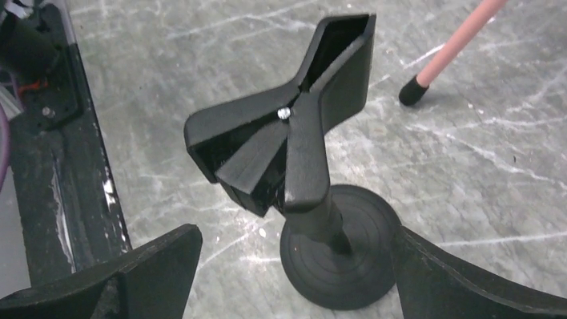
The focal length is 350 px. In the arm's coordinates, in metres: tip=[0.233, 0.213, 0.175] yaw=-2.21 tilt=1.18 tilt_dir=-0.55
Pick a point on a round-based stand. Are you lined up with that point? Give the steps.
Round-based stand: pixel (343, 282)
Spot straight below the gripper: (292, 234)
Error right in the picture ≈ 0.001 m
Error up in the picture ≈ -0.013 m
Picture right, in the arm's axes = (cos(yaw), sin(yaw)) = (cos(-2.21), sin(-2.21)) = (-0.597, -0.803)
Picture up, in the arm's axes = (-sin(yaw), cos(yaw)) = (0.803, -0.597)
Move = error right * picture right + error up * picture up = 0.001 * (-0.597, -0.803) + (-0.013) * (0.803, -0.597) = (-0.011, 0.007) m
New position = tip + move = (0.233, 0.213) + (-0.011, 0.007) = (0.222, 0.220) m
Length of the move = sqrt((-0.011)^2 + 0.007^2) = 0.013 m
Lined up (within 0.02 m)? 0.013 < 0.02, so yes
